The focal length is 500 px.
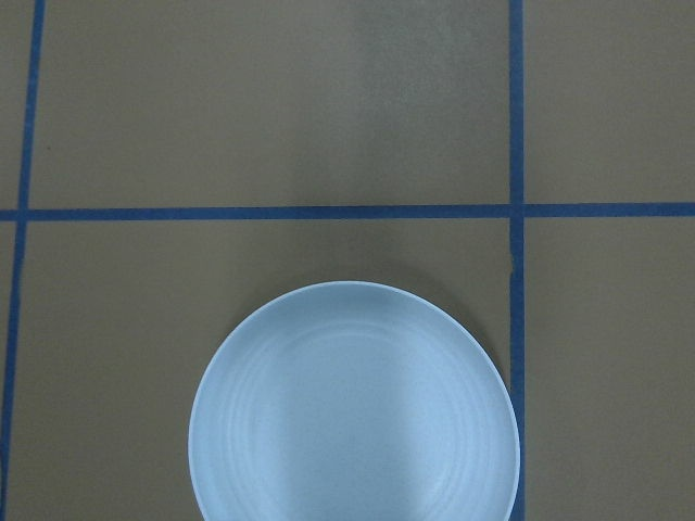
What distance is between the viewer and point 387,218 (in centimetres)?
38.7

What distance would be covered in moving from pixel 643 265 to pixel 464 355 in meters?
0.144

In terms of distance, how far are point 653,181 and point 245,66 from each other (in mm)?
325

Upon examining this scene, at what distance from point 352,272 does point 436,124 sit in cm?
13.2

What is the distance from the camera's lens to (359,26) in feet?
1.314

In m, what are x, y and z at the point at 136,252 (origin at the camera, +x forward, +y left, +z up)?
(0.412, 0.174, 0.005)

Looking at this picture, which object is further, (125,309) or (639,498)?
(125,309)

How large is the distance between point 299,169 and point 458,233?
0.134 m

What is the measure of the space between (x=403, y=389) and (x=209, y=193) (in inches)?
8.56

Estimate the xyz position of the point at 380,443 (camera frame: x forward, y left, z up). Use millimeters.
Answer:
(374, -24, -138)

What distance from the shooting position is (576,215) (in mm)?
368

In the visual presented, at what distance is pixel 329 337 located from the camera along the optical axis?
0.382 m

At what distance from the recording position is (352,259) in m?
0.389

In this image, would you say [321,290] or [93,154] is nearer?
[321,290]

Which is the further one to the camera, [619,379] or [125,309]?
[125,309]

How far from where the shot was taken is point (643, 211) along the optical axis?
0.362 m

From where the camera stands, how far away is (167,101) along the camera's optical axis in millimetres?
418

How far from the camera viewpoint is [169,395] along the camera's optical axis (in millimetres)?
401

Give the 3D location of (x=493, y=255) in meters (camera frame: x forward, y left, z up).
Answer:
(0.375, -0.108, 0.002)

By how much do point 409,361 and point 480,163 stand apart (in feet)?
0.521

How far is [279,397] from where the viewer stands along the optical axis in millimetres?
384
